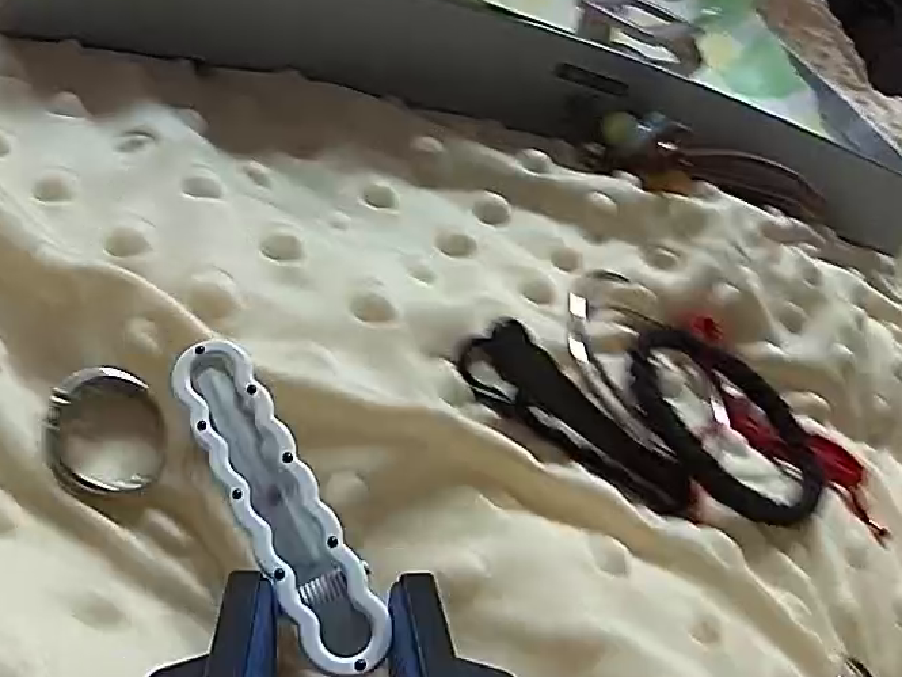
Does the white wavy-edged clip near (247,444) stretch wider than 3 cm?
nope
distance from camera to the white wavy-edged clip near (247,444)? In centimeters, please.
12.9 cm
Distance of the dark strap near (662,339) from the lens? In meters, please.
0.181 m
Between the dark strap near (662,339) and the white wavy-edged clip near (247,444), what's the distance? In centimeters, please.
10.5 cm
